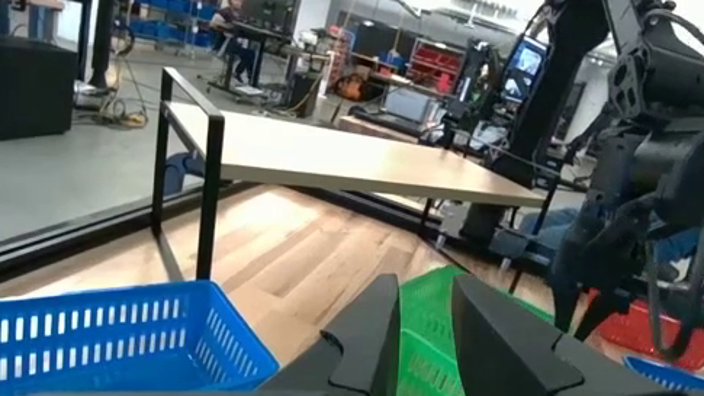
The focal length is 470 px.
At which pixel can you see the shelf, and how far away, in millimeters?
(356,166), 450 millimeters

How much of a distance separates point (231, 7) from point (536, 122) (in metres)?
4.034

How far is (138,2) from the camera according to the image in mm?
4166

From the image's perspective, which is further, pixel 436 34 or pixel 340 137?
pixel 436 34

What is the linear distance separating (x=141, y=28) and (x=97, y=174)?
1.875 m

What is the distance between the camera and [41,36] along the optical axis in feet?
11.643

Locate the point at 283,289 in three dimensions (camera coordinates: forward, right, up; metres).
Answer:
(0.493, -0.070, -0.095)

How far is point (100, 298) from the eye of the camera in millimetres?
314

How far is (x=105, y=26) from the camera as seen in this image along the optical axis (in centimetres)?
385.6

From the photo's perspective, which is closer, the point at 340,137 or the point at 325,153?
the point at 325,153

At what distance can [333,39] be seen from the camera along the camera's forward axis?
13.097 feet

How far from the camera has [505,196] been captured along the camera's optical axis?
515 millimetres

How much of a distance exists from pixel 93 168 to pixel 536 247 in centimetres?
299.0

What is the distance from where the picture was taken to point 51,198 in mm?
2505

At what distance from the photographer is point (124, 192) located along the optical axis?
2.822m

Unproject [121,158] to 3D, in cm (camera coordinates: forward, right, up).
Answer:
(332.8, -156.0, 26.3)

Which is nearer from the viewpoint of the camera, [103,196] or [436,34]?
[103,196]

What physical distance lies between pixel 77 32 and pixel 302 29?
1.740 meters
